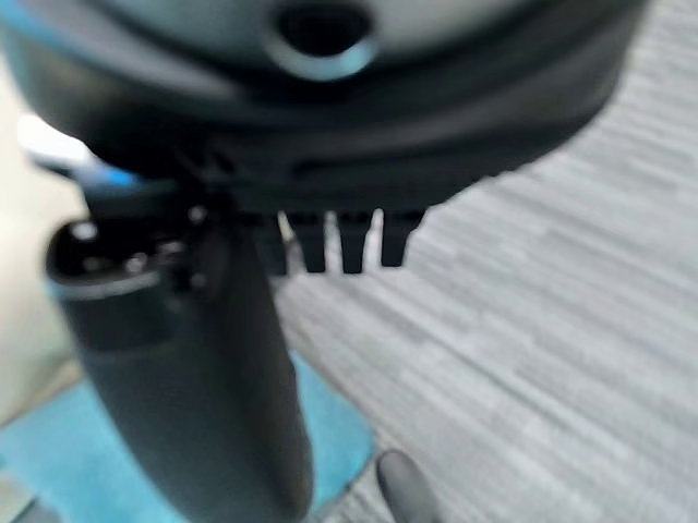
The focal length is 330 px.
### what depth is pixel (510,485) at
Somewhere near 53.1 centimetres.

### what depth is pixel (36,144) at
Somewhere near 6.2 centimetres.

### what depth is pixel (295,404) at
Somewhere near 9.0 centimetres.

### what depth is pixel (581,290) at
Somewhere near 65.1 centimetres.

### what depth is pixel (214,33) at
Somewhere near 4.0 centimetres.

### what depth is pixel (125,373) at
Somewhere near 6.1 centimetres.

